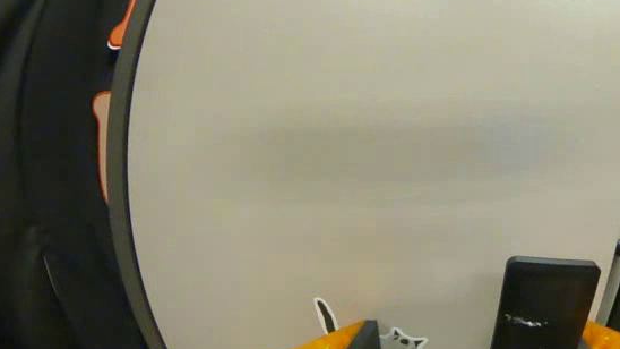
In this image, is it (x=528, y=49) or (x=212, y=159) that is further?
(x=212, y=159)

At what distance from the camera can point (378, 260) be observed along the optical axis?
14.5cm

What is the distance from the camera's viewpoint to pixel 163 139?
0.595ft

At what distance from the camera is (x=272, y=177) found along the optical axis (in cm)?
15.8

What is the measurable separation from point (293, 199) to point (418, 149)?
5.8 centimetres

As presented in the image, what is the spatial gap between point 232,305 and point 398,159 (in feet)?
0.41

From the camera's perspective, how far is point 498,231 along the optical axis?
12.4 centimetres

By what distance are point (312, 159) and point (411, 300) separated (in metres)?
0.08

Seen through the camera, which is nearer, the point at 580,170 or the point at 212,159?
the point at 580,170

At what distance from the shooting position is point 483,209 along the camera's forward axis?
0.12 m

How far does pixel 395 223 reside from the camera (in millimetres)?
140

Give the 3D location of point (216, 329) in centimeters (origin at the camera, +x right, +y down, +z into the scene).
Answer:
(-6.4, 9.9, 19.4)

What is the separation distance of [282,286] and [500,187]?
11.2 cm

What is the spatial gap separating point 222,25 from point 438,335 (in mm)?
190

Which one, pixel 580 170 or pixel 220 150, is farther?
pixel 220 150

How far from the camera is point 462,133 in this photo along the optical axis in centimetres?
12.4

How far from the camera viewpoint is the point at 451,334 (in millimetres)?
139

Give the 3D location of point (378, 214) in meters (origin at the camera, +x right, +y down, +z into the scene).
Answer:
(0.027, 0.018, 0.142)

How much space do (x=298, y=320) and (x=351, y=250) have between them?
0.06 meters

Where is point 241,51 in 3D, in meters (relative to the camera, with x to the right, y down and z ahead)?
(-0.035, -0.060, 0.156)

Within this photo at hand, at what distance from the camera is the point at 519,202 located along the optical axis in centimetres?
11.9
